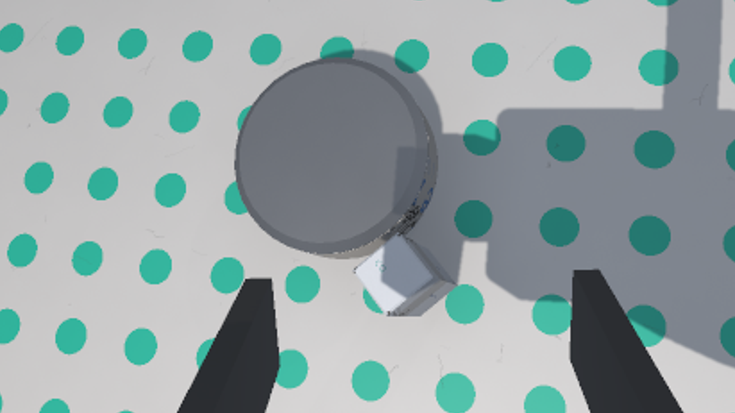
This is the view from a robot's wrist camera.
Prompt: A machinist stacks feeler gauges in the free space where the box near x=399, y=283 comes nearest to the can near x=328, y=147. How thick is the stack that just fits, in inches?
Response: 0.4

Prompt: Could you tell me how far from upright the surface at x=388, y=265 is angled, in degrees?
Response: 90

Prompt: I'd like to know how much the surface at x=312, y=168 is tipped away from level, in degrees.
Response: 0

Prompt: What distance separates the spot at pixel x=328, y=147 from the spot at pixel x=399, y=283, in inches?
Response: 3.0

